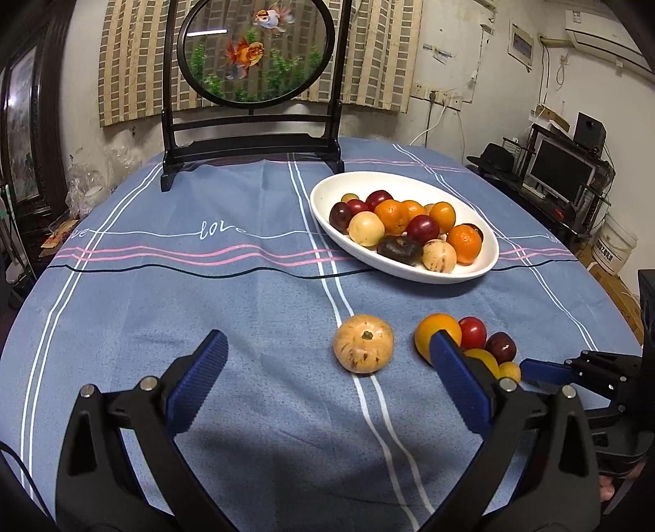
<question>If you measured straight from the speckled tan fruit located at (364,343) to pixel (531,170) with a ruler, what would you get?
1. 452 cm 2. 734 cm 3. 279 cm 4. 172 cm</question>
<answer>4</answer>
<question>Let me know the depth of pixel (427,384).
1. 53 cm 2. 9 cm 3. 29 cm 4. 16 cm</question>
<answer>4</answer>
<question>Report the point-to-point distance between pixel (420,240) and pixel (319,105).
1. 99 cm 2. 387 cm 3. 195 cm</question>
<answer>1</answer>
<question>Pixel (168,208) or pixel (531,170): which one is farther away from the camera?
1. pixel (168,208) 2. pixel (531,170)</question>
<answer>2</answer>
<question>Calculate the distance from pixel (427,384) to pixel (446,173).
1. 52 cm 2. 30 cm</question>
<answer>1</answer>
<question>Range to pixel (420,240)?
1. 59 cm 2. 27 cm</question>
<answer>2</answer>
